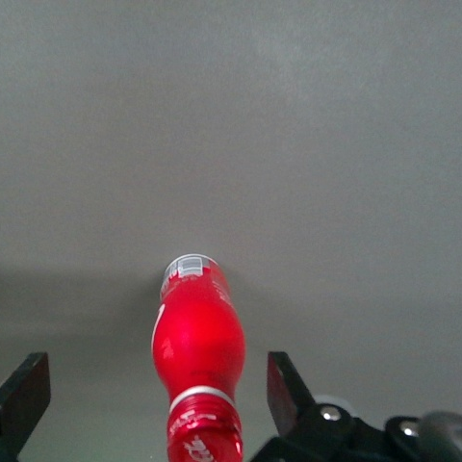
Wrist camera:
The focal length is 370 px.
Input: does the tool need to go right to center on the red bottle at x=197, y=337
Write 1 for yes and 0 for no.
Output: 1
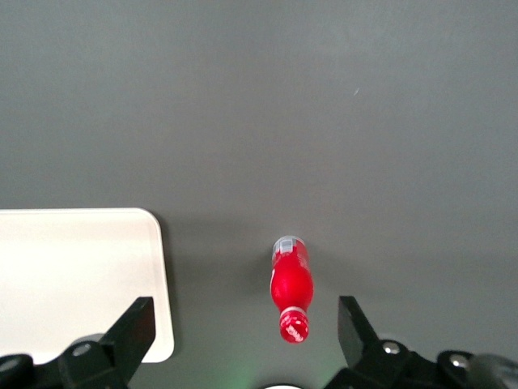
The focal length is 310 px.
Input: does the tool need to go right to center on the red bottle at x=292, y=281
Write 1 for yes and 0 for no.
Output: 1
